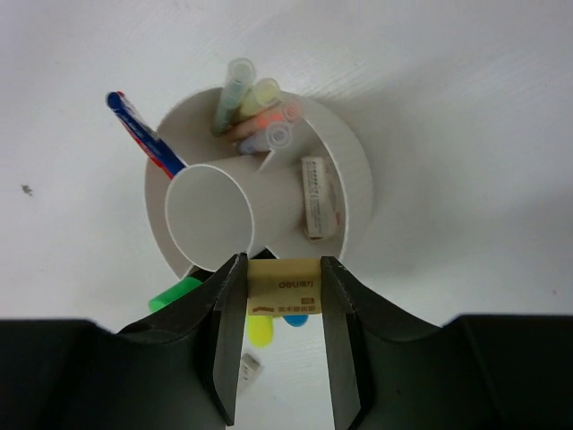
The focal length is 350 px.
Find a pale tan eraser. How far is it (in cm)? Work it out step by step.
Pixel: (285, 286)
Edges: (284, 259), (284, 314)
Apparent span = 314 - 259 = 55 px
Real span: about 2.2 cm
Distance = focal length * real span / apparent span = 350 * 2.2 / 55 = 14.0 cm
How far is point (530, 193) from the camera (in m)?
0.23
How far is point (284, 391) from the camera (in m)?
0.36
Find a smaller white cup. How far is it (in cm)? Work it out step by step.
Pixel: (227, 208)
Edges: (168, 224), (302, 199)
Apparent span = sqrt((302 - 168)^2 + (224 - 199)^2) = 136 px
Real span: about 8.7 cm
Distance = focal length * real span / apparent span = 350 * 8.7 / 136 = 22.4 cm
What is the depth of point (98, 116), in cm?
38.3
